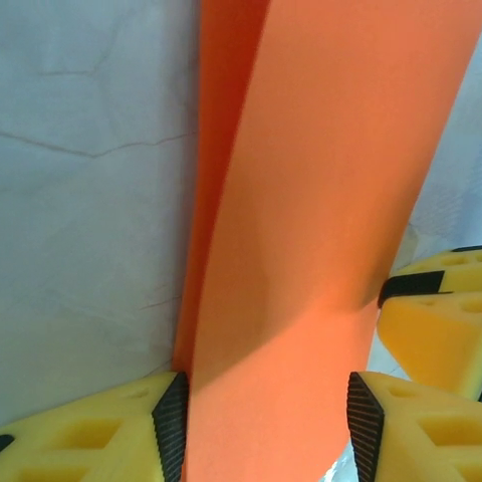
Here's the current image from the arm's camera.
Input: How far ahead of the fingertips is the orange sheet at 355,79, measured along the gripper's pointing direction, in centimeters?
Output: 3.1 cm
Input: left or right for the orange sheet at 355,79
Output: right
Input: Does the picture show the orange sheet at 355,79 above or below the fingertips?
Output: above
